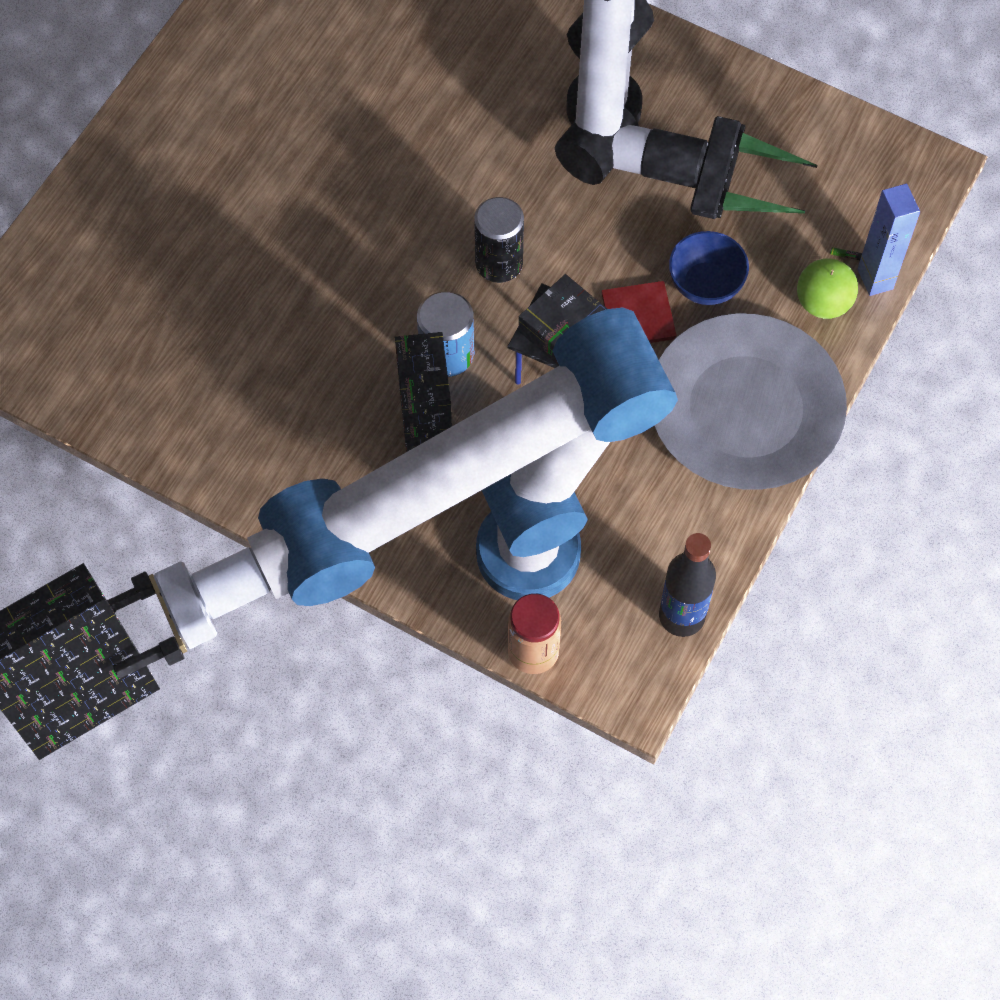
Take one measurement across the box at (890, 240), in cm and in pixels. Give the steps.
Actual size ≈ 5.5 cm
Edge pixels: (868, 233), (907, 246)
Size in pixels = √((907 − 868)² + (246 − 233)²) = 41 px
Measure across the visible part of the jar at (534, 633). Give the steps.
Actual size ≈ 6.3 cm
Edge pixels: (508, 633), (559, 633)
Size in pixels = 559 − 508 = 51 px
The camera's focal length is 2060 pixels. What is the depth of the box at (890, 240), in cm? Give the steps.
Distance = focal length × actual size ÷ size in pixels = 2060 × 5.5 ÷ 41 = 276.3 cm
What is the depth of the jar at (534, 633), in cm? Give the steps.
Distance = focal length × actual size ÷ size in pixels = 2060 × 6.3 ÷ 51 = 254.5 cm
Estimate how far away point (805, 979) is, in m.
3.13
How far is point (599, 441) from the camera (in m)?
2.35
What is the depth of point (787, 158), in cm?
278.4
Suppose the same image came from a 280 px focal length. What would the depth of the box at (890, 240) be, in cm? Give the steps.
Distance = focal length × actual size ÷ size in pixels = 280 × 5.5 ÷ 41 = 37.6 cm
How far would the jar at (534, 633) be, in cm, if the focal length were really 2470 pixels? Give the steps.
Distance = focal length × actual size ÷ size in pixels = 2470 × 6.3 ÷ 51 = 305.1 cm
